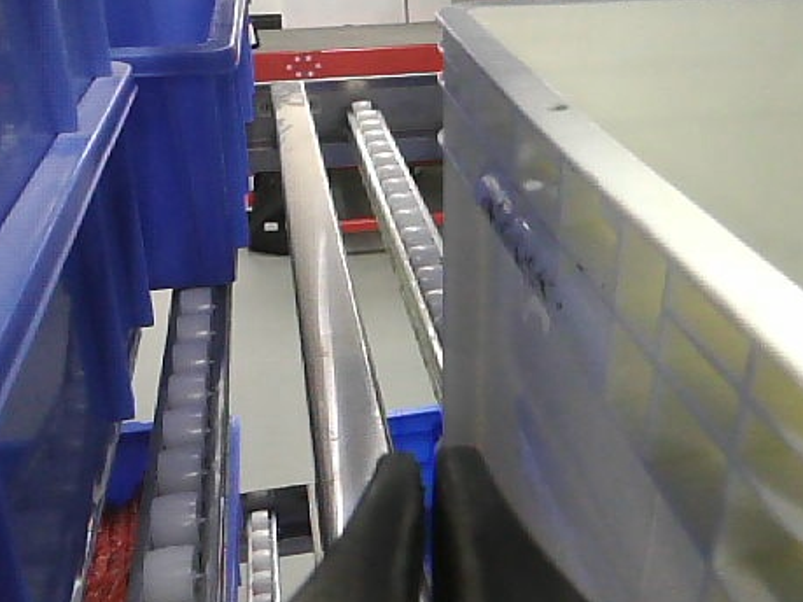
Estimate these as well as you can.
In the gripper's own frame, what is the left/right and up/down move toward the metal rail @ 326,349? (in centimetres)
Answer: 5.3 cm to the left, 14.6 cm down
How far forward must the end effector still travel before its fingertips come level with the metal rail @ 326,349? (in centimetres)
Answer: about 36.0 cm
